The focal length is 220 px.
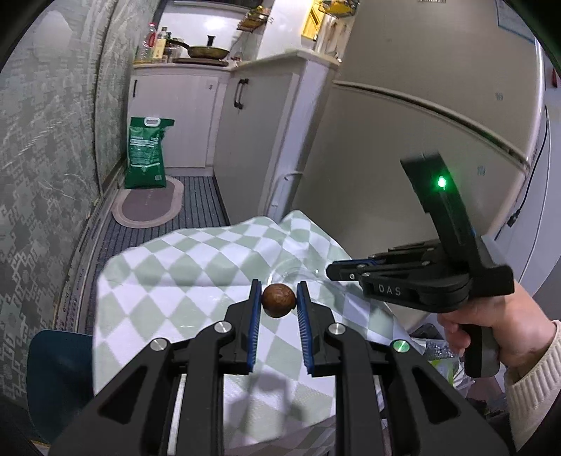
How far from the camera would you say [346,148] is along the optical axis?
370mm

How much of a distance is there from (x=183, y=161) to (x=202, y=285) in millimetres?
1263

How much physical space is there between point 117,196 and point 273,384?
1213mm

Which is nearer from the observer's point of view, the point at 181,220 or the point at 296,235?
the point at 296,235

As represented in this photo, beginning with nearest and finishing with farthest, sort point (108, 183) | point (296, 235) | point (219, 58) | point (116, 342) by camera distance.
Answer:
point (116, 342) → point (296, 235) → point (108, 183) → point (219, 58)

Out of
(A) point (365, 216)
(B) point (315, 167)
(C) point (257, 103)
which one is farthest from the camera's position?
(C) point (257, 103)

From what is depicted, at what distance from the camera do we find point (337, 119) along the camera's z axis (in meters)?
0.378

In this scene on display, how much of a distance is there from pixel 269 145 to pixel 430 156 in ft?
1.519

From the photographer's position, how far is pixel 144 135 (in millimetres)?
950

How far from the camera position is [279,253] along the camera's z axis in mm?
242

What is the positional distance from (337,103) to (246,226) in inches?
12.31

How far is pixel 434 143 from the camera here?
0.678 ft

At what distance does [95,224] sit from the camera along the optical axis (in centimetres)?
64.2

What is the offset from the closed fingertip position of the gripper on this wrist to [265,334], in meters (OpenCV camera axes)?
(-0.011, 0.053, 0.040)

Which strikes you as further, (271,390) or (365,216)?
(365,216)

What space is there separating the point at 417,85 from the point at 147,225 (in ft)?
3.371

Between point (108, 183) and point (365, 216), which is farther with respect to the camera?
point (108, 183)

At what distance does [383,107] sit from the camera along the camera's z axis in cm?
27.1

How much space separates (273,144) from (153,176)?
905 mm

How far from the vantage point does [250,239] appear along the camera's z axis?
0.260 metres

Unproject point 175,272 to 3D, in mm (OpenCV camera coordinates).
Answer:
(-98, 38, 186)

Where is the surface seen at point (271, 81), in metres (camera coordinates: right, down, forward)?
(-0.020, -0.418, 0.493)

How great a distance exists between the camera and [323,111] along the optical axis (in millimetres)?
454

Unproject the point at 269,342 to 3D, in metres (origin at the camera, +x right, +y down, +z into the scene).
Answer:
(-0.007, 0.093, 0.165)

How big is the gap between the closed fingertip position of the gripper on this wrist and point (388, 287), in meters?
0.080

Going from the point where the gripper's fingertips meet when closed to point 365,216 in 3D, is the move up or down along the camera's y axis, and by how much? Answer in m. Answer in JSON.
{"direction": "up", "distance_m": 0.063}

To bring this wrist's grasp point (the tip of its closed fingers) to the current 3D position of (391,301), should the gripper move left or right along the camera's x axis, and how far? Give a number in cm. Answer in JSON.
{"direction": "right", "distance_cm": 8.3}
